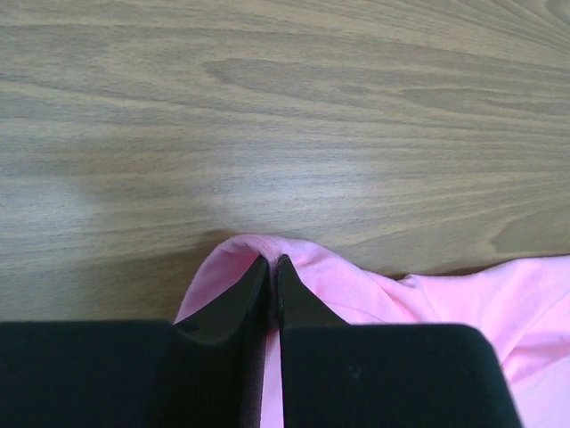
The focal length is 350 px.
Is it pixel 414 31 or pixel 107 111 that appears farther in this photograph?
pixel 414 31

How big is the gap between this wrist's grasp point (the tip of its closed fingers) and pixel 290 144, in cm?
5.9

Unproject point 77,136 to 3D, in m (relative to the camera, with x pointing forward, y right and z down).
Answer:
(0.136, -0.083, -0.032)

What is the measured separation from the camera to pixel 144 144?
14.7cm

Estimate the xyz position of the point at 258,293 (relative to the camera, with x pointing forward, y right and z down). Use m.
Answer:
(0.109, -0.009, 0.023)

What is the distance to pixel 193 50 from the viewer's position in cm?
15.2

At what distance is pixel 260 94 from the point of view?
16.6 centimetres

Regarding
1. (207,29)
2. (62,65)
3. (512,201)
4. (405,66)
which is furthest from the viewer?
(512,201)

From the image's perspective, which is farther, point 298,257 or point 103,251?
point 298,257

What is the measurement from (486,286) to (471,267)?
0.02m

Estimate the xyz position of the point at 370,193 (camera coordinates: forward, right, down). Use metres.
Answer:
(0.198, 0.047, -0.014)

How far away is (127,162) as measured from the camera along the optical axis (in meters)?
0.14

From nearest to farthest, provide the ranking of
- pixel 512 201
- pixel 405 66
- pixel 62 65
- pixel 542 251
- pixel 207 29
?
1. pixel 62 65
2. pixel 207 29
3. pixel 405 66
4. pixel 512 201
5. pixel 542 251

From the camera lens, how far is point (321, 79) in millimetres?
180

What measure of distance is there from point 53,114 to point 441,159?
8.11 inches

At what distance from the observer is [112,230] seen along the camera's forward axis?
14.4 centimetres

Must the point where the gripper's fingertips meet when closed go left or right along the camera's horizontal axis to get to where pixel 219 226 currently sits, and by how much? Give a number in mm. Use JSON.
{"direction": "left", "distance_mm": 26}

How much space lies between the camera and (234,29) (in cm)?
15.9

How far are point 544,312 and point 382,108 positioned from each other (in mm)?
206

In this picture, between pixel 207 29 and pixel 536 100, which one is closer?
pixel 207 29

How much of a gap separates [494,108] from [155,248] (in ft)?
0.77

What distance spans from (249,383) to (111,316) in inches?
3.31

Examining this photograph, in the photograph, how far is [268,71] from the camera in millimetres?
167

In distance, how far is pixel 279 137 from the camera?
172 mm

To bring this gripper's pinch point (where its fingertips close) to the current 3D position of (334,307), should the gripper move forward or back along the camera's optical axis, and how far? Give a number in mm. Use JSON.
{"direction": "forward", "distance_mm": 32}

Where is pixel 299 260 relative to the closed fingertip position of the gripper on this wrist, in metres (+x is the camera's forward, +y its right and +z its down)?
(0.022, 0.012, 0.004)

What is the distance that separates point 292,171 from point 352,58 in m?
0.07
